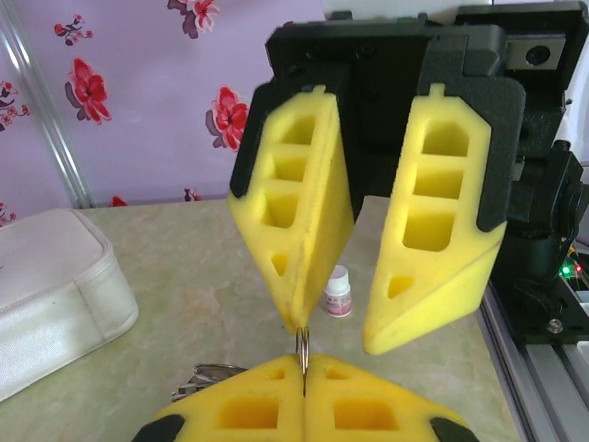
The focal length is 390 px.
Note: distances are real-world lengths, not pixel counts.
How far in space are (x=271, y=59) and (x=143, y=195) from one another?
2.546ft

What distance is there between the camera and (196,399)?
70 mm

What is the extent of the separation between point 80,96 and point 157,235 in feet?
1.097

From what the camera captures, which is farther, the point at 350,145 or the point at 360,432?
the point at 350,145

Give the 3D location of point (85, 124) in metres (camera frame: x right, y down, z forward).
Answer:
(-0.413, -0.191, 0.780)

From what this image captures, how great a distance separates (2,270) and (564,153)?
0.561m

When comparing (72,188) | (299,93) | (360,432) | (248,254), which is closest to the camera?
(360,432)

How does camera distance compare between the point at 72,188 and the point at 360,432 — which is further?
the point at 72,188

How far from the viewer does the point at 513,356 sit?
341mm

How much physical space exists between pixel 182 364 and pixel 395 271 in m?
0.356

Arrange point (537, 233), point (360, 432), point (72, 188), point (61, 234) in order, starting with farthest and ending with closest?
1. point (72, 188)
2. point (61, 234)
3. point (537, 233)
4. point (360, 432)

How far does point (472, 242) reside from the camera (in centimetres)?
8.6

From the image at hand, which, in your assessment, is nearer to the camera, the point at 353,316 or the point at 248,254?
the point at 353,316

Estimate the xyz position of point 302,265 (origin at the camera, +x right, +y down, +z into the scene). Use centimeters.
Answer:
(0.2, 1.1, 9.9)

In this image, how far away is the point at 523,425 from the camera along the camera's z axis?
0.290 metres

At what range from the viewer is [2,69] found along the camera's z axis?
704 mm

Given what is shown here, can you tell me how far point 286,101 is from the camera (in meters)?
0.116

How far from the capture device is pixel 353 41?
118mm

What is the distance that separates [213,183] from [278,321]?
442 mm

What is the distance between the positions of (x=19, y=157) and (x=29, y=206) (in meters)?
0.091

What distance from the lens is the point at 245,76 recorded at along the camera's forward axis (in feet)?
2.268

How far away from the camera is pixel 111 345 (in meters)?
0.431

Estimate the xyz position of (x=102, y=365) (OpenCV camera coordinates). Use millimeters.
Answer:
(-199, 150, 405)
